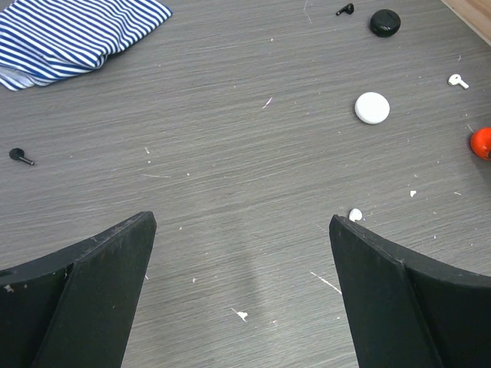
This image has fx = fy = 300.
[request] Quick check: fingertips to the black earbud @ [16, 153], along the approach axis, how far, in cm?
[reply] 19.4
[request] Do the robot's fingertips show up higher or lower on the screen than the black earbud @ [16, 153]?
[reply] lower
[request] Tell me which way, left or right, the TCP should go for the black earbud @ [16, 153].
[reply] left
